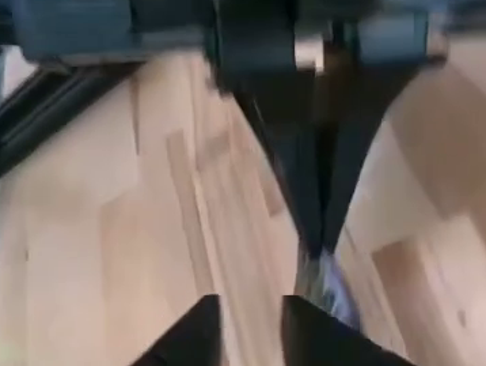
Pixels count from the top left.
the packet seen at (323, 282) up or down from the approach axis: down
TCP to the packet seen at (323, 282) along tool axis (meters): 0.057
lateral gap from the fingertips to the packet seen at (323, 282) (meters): right 0.031
